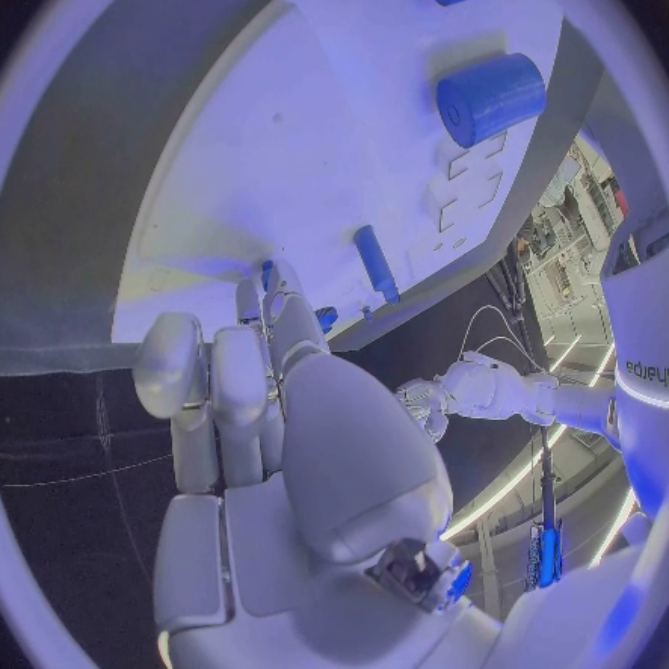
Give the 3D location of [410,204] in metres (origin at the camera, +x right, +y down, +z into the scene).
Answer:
(0.063, -0.087, 0.152)

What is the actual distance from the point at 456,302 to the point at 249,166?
0.834 metres

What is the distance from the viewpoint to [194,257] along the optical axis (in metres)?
0.099

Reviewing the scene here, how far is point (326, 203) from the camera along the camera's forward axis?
0.378 ft

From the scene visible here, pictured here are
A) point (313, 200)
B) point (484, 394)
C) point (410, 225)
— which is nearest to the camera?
point (313, 200)

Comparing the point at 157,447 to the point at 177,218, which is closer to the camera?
the point at 177,218

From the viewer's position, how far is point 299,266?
0.527ft

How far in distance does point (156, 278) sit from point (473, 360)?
490mm

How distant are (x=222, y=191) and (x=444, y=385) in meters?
0.408

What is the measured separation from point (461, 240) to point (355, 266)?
0.177m

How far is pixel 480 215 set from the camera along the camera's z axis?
21.4 cm

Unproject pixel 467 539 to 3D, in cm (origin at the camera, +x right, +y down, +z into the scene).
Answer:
(197.7, 239.9, 203.2)

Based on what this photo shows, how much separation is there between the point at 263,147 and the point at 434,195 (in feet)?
0.442

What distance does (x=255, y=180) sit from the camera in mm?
80

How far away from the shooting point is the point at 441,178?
128mm

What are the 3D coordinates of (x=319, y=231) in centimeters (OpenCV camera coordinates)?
(-1.0, -5.7, 13.5)

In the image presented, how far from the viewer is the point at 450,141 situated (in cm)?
10.4

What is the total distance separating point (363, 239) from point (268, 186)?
7.7 centimetres

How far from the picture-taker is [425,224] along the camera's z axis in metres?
0.186

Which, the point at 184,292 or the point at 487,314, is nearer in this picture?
the point at 184,292

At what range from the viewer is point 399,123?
86mm

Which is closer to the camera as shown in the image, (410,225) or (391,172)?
(391,172)

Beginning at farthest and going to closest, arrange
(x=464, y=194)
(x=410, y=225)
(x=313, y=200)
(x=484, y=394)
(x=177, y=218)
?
1. (x=484, y=394)
2. (x=410, y=225)
3. (x=464, y=194)
4. (x=313, y=200)
5. (x=177, y=218)
